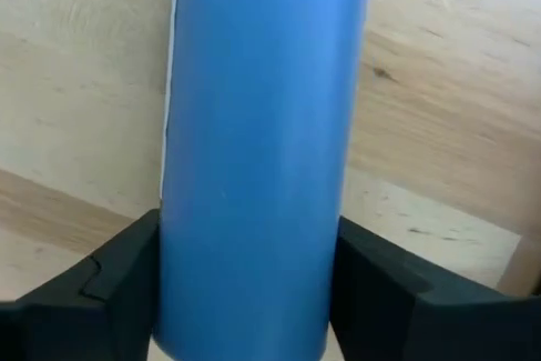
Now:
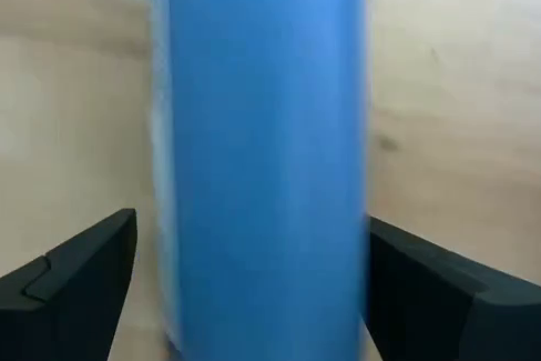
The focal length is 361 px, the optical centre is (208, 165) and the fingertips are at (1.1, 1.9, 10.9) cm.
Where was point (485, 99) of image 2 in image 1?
[479, 44]
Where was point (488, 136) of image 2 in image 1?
[476, 80]
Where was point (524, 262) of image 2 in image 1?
[498, 208]
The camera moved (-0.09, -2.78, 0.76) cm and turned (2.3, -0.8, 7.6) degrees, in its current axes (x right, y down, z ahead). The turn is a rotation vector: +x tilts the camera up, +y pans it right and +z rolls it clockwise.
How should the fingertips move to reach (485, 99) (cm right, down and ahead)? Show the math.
In image 1: (479, 44)
Lens distortion: small
Corrected for the turn = (479, 44) rotated by (-2.3, 0.8, -7.6) degrees = (465, 24)
Shift in y = 24 - 99 = -75 px
Pixels from centre = 24 - 165 = -141 px
Depth = (focal length * move down - pixels from centre * move ahead) / shift = (361 * (-2.78) - (-141) * 0.76) / (-75) = (-1003.58 - (-107.16)) / (-75) = -896.42 / (-75) = 12.0 cm
Right of the camera ≈ 9.4 cm
Down from the camera ≈ -2.2 cm
From the fingertips = (right, down, depth) - fingertips = (9.4, -2.2, 12.0) - (1.1, 1.9, 10.9) = (8.3, -4.1, 1.1) cm
Would the fingertips close on that exact spot? no
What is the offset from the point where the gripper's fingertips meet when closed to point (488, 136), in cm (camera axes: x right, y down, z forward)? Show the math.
In image 1: (476, 80)
Lens distortion: small
Corrected for the turn = (476, 80) rotated by (-2.3, 0.8, -7.6) degrees = (468, 59)
Shift in y = 59 - 136 = -77 px
Pixels from centre = 59 - 165 = -106 px
Depth = (focal length * move down - pixels from centre * move ahead) / shift = (361 * (-2.78) - (-106) * 0.76) / (-77) = (-1003.58 - (-80.56)) / (-77) = -923.02 / (-77) = 12.0 cm
Right of the camera ≈ 9.5 cm
Down from the camera ≈ -1.0 cm
From the fingertips = (right, down, depth) - fingertips = (9.5, -1.0, 12.0) - (1.1, 1.9, 10.9) = (8.4, -2.9, 1.1) cm
Would the fingertips close on that exact spot? no
